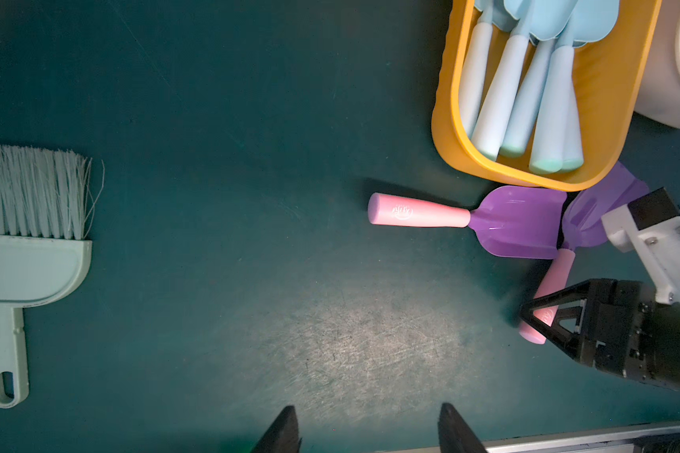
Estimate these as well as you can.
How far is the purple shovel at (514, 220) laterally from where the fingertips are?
15.1 centimetres to the right, approximately.
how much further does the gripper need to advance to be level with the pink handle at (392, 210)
Roughly 15.9 centimetres.
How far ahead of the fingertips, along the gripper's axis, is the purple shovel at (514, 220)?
19.9 centimetres in the pointing direction.
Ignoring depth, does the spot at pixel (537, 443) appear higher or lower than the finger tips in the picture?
The spot at pixel (537, 443) is lower in the picture.
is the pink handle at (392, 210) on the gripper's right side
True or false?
true
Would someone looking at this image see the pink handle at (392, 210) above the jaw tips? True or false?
True.
